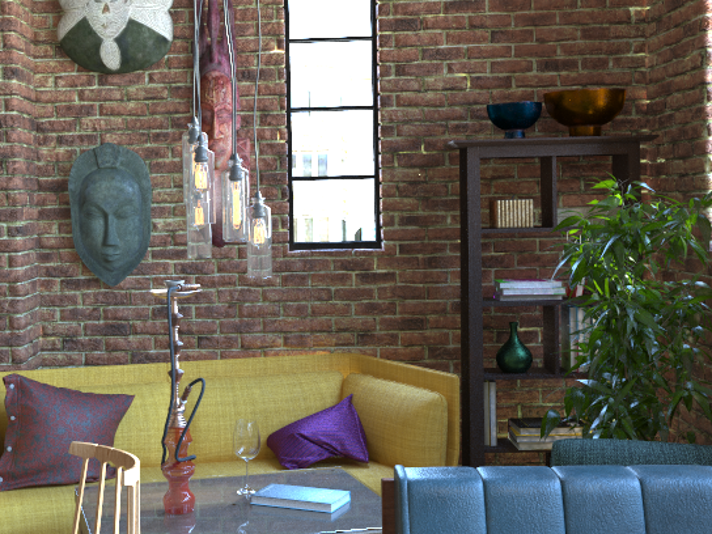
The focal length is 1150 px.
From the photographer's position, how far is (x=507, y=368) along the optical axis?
16.1 feet

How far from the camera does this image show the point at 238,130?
16.5 feet

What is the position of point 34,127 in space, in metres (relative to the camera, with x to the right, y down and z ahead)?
(-1.42, -0.62, 4.97)

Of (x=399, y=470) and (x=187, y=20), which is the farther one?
(x=187, y=20)

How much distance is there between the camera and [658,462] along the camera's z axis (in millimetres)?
3626

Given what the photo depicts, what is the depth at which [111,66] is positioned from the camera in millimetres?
4939

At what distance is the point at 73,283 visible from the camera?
506 cm

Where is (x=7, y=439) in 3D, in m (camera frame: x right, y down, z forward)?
(-1.31, 0.65, 4.26)

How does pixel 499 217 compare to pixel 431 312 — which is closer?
pixel 499 217

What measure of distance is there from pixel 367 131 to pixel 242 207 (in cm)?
186

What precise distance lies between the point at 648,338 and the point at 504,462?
1516 mm

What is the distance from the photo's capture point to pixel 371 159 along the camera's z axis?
5235 mm

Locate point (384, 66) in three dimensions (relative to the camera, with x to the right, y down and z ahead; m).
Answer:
(0.12, -0.88, 5.09)

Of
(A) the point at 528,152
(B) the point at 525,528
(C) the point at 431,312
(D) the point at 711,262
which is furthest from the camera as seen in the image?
(C) the point at 431,312

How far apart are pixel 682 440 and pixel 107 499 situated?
241 cm

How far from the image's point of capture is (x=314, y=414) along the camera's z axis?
4.76 meters

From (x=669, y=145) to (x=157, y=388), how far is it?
7.61 ft

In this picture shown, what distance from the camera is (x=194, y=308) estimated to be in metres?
5.11

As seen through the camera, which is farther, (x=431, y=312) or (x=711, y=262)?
(x=431, y=312)

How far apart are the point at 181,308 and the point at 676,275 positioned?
207cm

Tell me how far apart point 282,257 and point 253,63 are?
0.87 m

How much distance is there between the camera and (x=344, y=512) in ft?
11.5

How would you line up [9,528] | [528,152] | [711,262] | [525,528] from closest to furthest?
1. [525,528]
2. [9,528]
3. [711,262]
4. [528,152]
